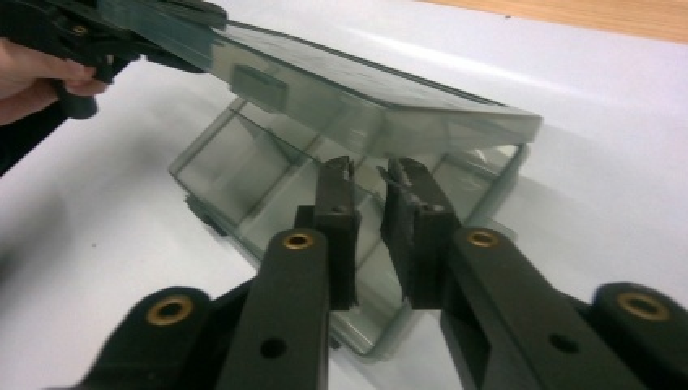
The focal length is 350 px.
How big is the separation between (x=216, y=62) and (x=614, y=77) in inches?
9.14

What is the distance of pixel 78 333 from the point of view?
0.259m

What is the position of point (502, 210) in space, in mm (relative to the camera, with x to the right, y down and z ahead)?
(90, 9, 201)

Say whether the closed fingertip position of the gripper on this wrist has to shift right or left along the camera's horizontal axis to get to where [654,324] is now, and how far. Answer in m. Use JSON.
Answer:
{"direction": "right", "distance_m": 0.041}

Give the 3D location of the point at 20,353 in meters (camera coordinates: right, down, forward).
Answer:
(-0.248, 0.122, 0.270)

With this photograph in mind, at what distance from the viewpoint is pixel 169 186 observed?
1.015ft

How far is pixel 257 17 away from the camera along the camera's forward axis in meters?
0.407

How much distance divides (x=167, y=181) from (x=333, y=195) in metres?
0.271

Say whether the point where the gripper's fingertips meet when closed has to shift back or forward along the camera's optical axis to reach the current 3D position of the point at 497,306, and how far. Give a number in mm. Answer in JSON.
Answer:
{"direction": "back", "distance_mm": 54}

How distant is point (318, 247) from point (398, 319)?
0.306 feet

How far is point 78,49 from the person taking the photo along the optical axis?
190 mm

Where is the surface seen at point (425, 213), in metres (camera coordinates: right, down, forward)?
(0.019, 0.004, 0.080)

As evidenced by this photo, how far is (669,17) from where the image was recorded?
0.250m

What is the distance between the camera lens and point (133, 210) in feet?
1.013

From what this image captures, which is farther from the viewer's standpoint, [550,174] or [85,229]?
[85,229]

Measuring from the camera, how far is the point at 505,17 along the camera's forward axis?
27.3 cm

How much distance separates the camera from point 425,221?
3.18 inches

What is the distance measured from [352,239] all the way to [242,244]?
0.424ft

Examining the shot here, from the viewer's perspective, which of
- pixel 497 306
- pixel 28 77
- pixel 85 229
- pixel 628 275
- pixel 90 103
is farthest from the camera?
pixel 85 229

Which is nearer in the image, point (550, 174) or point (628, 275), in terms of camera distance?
point (628, 275)

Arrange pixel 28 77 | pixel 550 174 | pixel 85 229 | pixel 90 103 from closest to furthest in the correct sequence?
pixel 550 174, pixel 28 77, pixel 90 103, pixel 85 229

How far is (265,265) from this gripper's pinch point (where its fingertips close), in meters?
0.050

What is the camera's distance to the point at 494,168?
0.696 feet

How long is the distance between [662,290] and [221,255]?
0.248 metres

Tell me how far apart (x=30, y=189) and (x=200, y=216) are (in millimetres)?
290

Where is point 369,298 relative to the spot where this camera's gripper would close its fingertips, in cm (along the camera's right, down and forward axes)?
(0.6, 5.2, 8.8)

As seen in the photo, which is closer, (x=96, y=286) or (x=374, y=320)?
(x=374, y=320)
